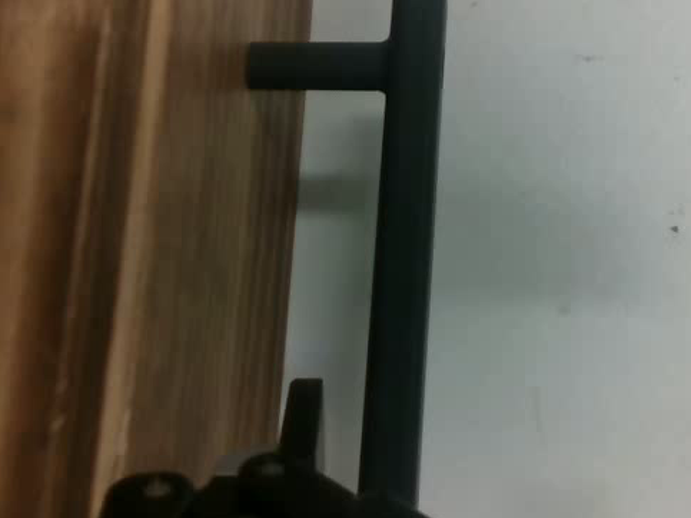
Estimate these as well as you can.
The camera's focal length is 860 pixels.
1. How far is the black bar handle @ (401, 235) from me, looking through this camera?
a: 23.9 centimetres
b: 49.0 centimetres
a
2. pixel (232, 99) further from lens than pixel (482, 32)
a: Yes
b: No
b
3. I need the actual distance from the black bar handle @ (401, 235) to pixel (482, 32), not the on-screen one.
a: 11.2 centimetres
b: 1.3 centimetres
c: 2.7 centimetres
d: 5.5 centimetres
a
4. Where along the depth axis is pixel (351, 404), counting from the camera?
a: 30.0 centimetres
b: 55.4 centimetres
a
